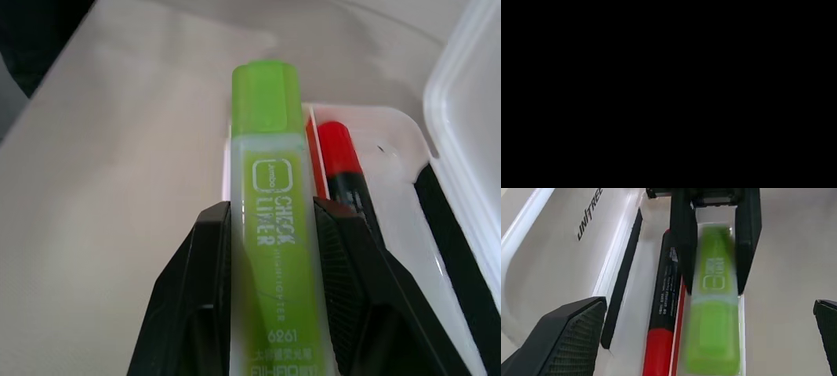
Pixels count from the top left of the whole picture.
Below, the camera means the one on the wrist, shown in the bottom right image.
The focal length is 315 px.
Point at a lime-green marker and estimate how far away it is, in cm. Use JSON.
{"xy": [710, 303], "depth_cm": 16.7}
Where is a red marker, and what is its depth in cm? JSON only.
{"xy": [663, 335], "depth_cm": 18.3}
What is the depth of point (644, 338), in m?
0.20
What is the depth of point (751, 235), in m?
0.17
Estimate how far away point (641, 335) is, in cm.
20.0
